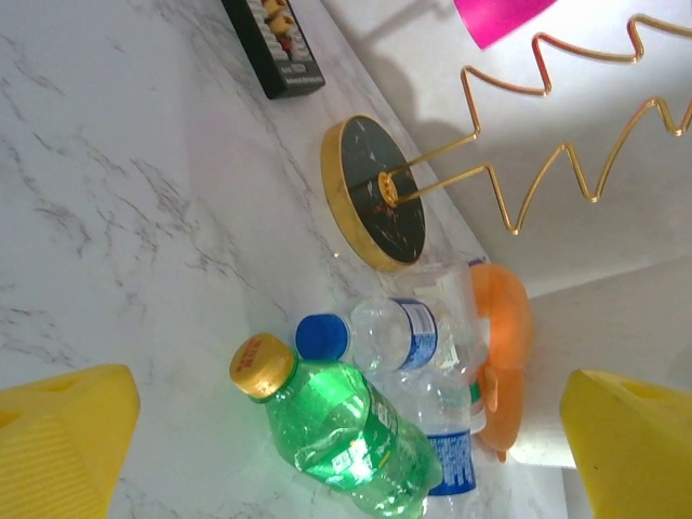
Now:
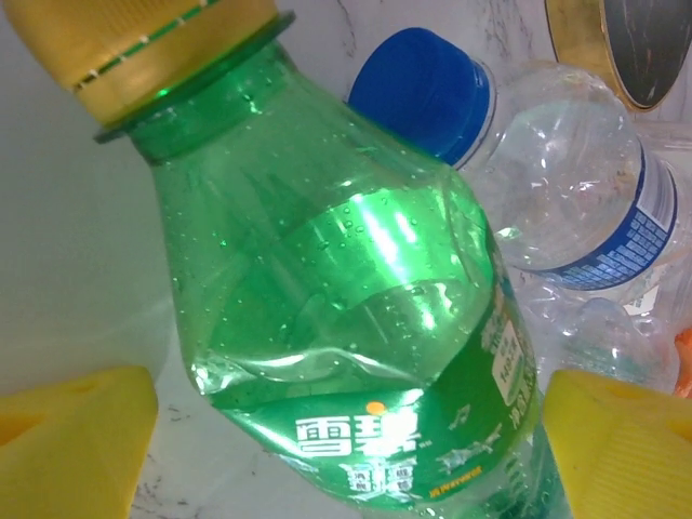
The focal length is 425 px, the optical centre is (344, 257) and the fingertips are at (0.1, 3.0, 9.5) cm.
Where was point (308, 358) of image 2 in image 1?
[329, 438]
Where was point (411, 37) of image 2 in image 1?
[314, 321]
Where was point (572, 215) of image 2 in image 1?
[392, 346]
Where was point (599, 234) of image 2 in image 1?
[406, 349]
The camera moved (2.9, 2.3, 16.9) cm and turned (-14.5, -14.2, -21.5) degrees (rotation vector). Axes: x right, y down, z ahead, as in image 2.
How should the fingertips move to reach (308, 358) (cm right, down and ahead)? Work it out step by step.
Match in image 1: (329, 438)
Lens distortion: too large to triangulate
Depth by eye ≈ 6.4 cm
Right of the camera = (x − centre x) × depth / focal length = (308 − 344) × 6.4 / 425 = -0.5 cm
Down from the camera = (y − centre y) × depth / focal length = (358 − 257) × 6.4 / 425 = 1.5 cm
From the fingertips = (right, down, depth) − fingertips = (-0.5, 1.5, 6.4) − (0.1, 3.0, 9.5) = (-0.6, -1.5, -3.1) cm
Is that point where the fingertips would close? no
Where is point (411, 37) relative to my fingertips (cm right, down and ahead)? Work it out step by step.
Match in image 1: (314, 321)
Lens distortion: small
Without the rotation = (314, 321) rotated by (14.5, 14.2, 21.5) degrees = (417, 219)
Disparity in y = 219 − 37 = 182 px
Pixels from centre = 219 − 257 = -38 px
Depth = (focal length × move down − pixels from centre × move ahead) / disparity = (425 × 2.3 − (-38) × 16.9) / 182 = (977.5 − (-642.2)) / 182 = 1619.7 / 182 = 8.9 cm
Right of the camera = (x − centre x) × depth / focal length = (411 − 344) × 8.9 / 425 = 1.4 cm
Down from the camera = (y − centre y) × depth / focal length = (37 − 257) × 8.9 / 425 = -4.6 cm
From the fingertips = (right, down, depth) − fingertips = (1.4, -4.6, 8.9) − (0.1, 3.0, 9.5) = (1.3, -7.6, -0.6) cm
Is that point where the fingertips would close? no
